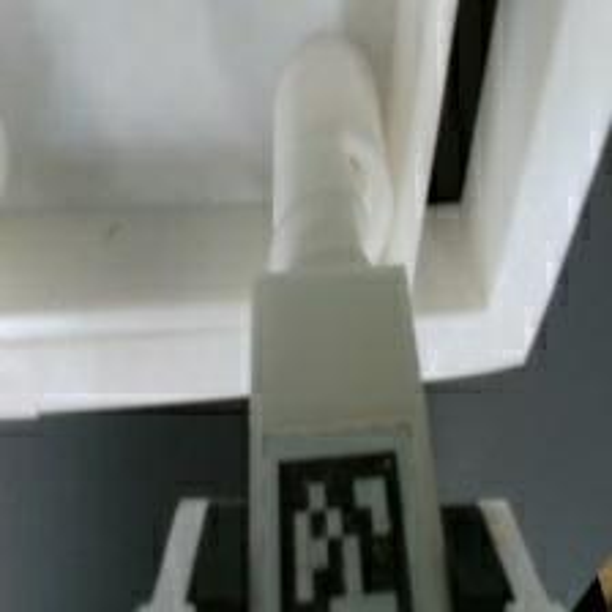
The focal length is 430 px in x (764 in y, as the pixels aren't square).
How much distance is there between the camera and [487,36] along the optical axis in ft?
0.440

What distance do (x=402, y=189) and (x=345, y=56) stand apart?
1.06 inches

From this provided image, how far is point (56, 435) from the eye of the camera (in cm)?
20.9

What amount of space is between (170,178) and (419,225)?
0.082 m

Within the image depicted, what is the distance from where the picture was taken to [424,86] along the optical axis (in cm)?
11.5

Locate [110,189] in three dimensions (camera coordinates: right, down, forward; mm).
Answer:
(-67, -21, 145)

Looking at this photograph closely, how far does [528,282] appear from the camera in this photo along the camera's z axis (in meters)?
0.139

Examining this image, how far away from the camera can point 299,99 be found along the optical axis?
106 mm

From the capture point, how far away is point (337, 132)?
0.099 metres

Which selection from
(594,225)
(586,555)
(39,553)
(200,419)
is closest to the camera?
(594,225)

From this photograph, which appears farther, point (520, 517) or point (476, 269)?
point (520, 517)

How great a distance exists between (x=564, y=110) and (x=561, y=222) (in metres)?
0.024

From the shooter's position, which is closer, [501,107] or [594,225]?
[501,107]

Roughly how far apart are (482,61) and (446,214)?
3.3 centimetres

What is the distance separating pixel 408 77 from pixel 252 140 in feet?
0.167

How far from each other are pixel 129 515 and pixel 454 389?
18.1 cm

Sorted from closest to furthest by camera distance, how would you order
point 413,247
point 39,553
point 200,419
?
point 413,247 < point 200,419 < point 39,553

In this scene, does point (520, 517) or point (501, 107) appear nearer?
point (501, 107)

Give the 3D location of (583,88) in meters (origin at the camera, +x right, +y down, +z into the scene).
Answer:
(0.069, -0.030, 0.109)

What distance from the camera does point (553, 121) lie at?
113 mm

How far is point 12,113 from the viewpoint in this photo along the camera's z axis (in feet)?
0.431

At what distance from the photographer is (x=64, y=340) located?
13.7 centimetres

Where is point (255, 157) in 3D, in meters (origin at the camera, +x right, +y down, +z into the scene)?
(-0.018, -0.027, 0.143)
